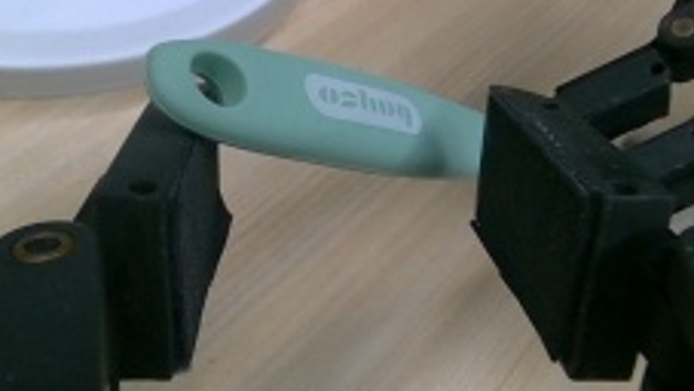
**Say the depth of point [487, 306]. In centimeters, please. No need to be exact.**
approx. 19 cm

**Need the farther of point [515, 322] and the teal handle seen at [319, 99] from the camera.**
point [515, 322]

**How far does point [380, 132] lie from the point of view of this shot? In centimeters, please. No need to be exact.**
approx. 11 cm

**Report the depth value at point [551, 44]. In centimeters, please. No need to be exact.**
approx. 25 cm

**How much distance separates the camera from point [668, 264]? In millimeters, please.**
approx. 77 mm

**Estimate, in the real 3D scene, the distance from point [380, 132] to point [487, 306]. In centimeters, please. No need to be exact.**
approx. 9 cm

